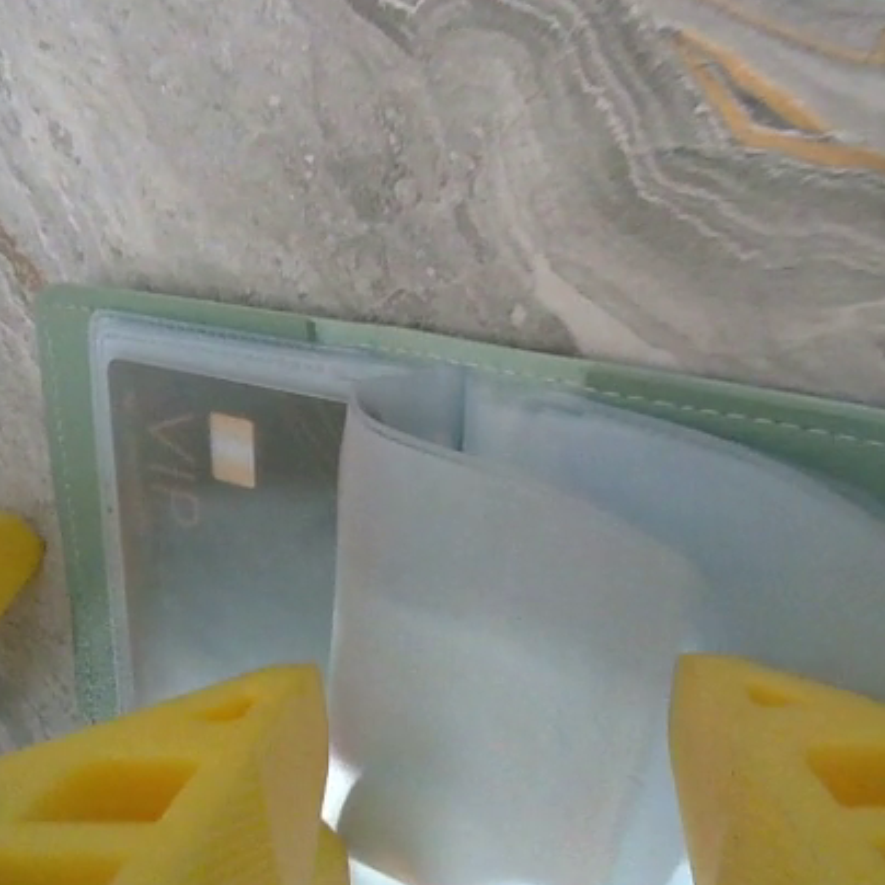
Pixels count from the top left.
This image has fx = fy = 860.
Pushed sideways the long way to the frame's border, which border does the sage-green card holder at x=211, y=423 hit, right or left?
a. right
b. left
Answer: a.
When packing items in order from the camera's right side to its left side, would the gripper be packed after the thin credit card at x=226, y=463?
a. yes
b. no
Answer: b.
